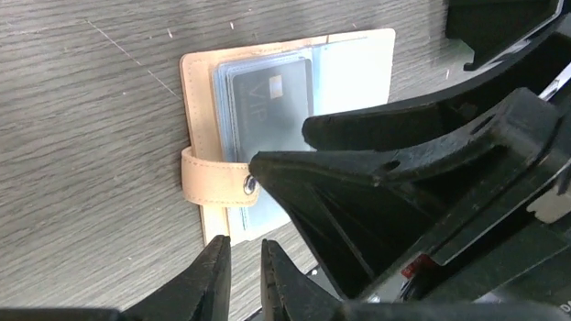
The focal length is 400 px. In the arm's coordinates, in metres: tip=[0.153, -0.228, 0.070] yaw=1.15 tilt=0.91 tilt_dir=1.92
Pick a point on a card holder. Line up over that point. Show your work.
Card holder: pixel (222, 188)
Where the gripper would land: (163, 206)
Error right in the image ≈ 0.020 m
Error up in the image ≈ 0.009 m
Image right, in the arm's axes = (cos(yaw), sin(yaw)) = (cos(1.15), sin(1.15)) = (0.408, 0.913)
Image up, in the arm's axes = (-sin(yaw), cos(yaw)) = (-0.913, 0.408)
Move = error right × image right + error up × image up = 0.020 × (0.408, 0.913) + 0.009 × (-0.913, 0.408) = (0.000, 0.022) m
Target = tip + move = (0.153, -0.228) + (0.000, 0.022) = (0.153, -0.206) m
Distance to move = √(0.000² + 0.022²) = 0.022 m
Lined up to begin with (within 0.02 m)? 0.022 ≥ 0.02, so no
